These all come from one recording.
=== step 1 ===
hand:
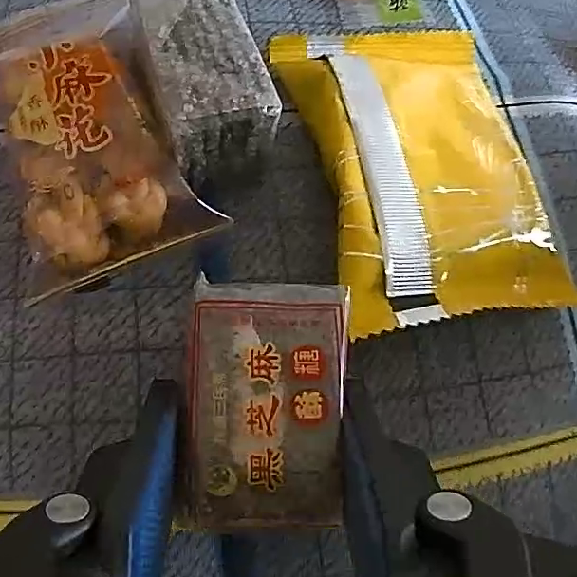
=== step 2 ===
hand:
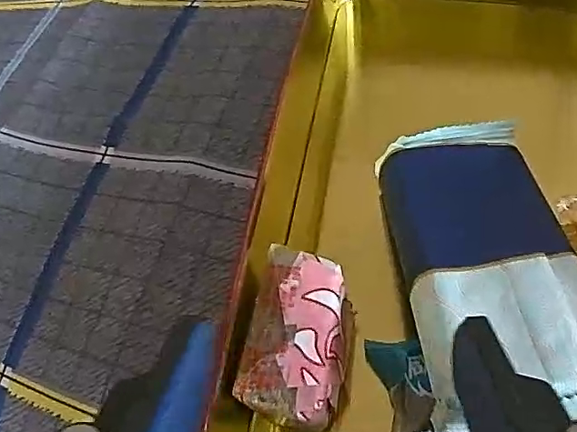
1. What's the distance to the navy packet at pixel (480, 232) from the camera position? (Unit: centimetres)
16.7cm.
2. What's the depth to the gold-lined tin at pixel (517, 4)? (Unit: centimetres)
26.2cm.
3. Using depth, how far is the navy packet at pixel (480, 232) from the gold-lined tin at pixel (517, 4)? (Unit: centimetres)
15.0cm.
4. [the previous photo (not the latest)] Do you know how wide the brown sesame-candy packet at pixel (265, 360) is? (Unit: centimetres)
2.9cm.
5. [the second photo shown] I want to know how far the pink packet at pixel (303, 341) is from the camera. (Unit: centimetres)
15.3cm.
